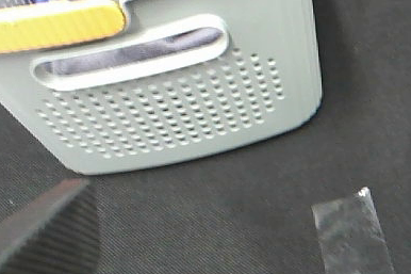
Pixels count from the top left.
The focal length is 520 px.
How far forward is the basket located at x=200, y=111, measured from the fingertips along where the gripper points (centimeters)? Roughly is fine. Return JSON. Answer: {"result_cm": 25}
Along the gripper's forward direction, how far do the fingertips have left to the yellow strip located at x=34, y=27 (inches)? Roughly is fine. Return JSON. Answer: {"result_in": 7}
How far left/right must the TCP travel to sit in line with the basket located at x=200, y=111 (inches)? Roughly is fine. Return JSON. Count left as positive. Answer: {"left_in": 2}
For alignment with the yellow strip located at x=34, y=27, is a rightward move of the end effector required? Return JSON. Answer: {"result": false}
